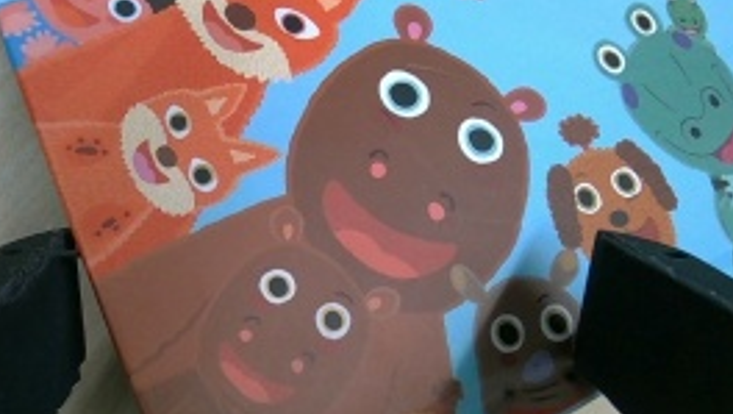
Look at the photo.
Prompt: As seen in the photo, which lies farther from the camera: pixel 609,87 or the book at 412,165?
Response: pixel 609,87

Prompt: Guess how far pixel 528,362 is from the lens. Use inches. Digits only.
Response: 3.7

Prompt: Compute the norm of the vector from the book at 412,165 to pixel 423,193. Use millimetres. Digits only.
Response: 5

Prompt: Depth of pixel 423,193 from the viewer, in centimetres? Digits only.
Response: 9.5

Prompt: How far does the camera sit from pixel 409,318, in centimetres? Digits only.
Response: 8.9

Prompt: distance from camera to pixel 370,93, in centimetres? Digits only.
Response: 9.6

